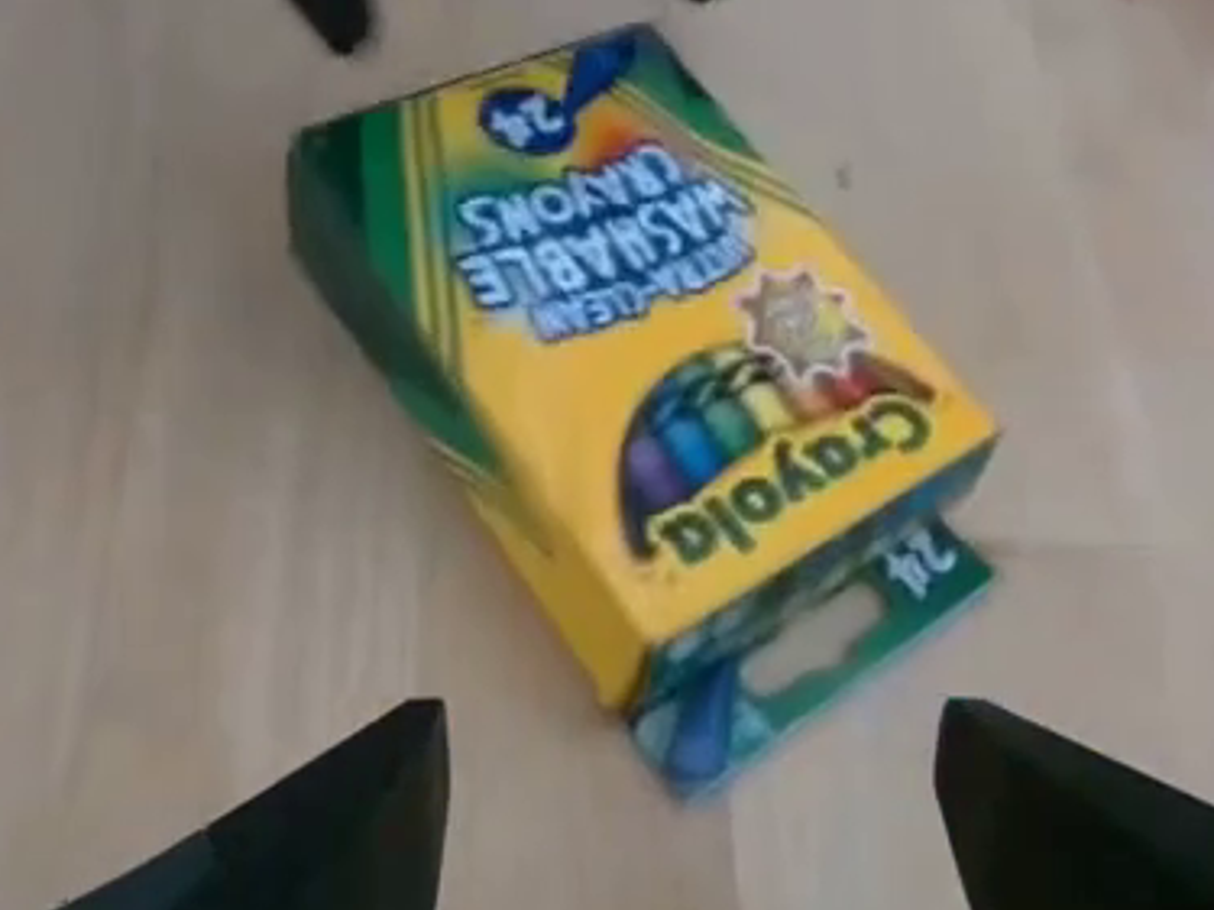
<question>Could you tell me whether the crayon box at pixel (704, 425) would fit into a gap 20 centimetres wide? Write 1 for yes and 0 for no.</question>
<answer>1</answer>
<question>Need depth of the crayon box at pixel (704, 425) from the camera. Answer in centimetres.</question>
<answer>15.0 centimetres</answer>
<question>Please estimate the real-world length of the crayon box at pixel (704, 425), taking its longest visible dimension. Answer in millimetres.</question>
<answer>114 millimetres</answer>
